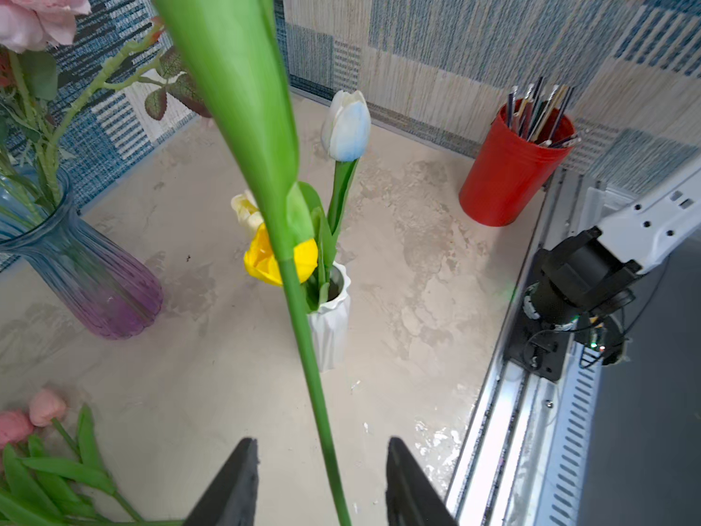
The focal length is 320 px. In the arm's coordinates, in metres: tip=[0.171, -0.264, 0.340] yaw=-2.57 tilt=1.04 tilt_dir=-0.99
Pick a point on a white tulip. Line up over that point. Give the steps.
White tulip: pixel (347, 126)
Spot straight below the gripper: (333, 483)
Gap right in the picture ≈ 0.016 m
Gap up in the picture ≈ 0.186 m
Picture right, in the arm's axes = (cos(yaw), sin(yaw)) = (cos(-2.57), sin(-2.57)) = (-0.841, -0.541)
Picture up, in the arm's axes = (-sin(yaw), cos(yaw)) = (0.541, -0.841)
Move = gap right × picture right + gap up × picture up = 0.016 × (-0.841, -0.541) + 0.186 × (0.541, -0.841) = (0.087, -0.165) m
New position = tip + move = (0.171, -0.264) + (0.087, -0.165) = (0.258, -0.429) m
Distance to move = √(0.087² + (-0.165)²) = 0.187 m
Lined up already (within 0.02 m)? 0.187 ≥ 0.02, so no
